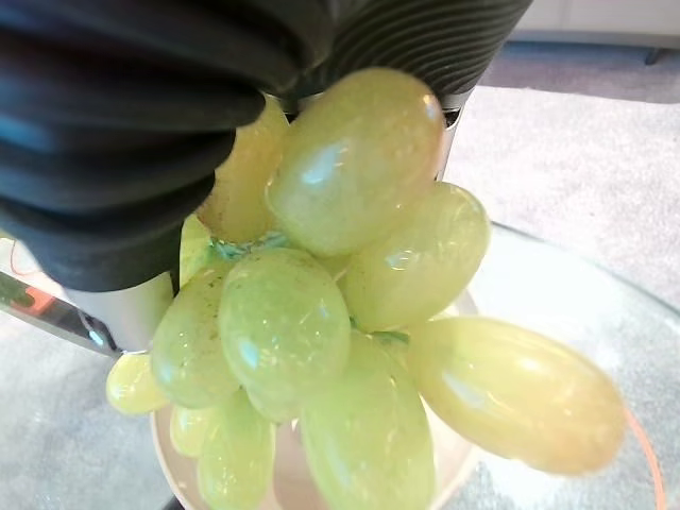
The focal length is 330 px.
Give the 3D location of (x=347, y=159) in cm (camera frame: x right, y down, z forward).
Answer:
(0.5, -2.3, 6.9)

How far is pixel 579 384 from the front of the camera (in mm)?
81

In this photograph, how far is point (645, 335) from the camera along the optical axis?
53.7cm

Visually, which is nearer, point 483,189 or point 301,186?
point 301,186

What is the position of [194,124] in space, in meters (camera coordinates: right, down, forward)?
(-0.020, -0.023, 0.051)

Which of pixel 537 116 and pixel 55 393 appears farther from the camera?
pixel 537 116

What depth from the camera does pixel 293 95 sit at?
8.1 cm

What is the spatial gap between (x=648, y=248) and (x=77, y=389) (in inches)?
44.06

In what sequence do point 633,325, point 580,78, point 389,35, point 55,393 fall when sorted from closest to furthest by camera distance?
1. point 389,35
2. point 633,325
3. point 55,393
4. point 580,78

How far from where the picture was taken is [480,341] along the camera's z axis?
0.089 m

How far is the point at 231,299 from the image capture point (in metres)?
0.074

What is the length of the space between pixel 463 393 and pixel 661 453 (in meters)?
0.603

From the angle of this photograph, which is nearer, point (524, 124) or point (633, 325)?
point (633, 325)

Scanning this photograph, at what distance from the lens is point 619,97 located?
84.2 centimetres

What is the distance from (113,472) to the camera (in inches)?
22.57

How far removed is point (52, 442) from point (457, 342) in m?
0.815

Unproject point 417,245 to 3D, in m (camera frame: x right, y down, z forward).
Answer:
(0.022, -0.006, 0.080)

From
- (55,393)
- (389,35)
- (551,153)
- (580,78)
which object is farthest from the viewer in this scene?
(580,78)

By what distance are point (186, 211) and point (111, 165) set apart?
17 millimetres

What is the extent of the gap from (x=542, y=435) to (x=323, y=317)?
5.6 cm

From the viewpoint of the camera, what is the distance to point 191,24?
0.140 ft

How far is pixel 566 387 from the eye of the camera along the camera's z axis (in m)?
0.080

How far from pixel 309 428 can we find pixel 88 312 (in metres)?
0.059
